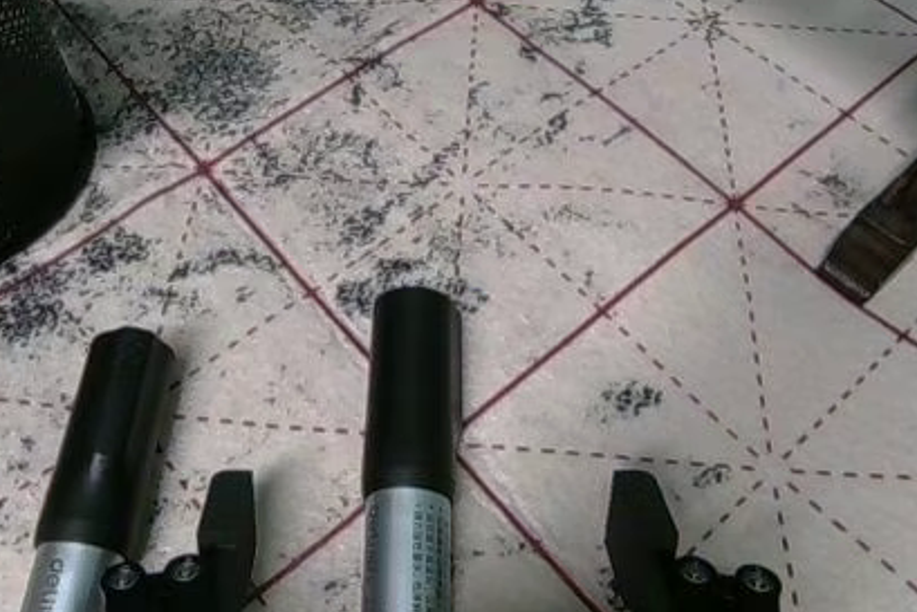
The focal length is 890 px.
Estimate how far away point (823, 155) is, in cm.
23.9
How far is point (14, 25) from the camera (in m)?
0.201
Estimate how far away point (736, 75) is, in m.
0.258
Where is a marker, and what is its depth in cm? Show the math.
Location: (413, 386)
Opposite edges: (365, 482), (454, 485)
Size in pixels = sqrt((454 - 365)**2 + (485 - 482)**2) = 89 px
Actual size ~ 1.8 cm
Depth = focal length * actual size / size in pixels = 890 * 1.8 / 89 = 18.0 cm
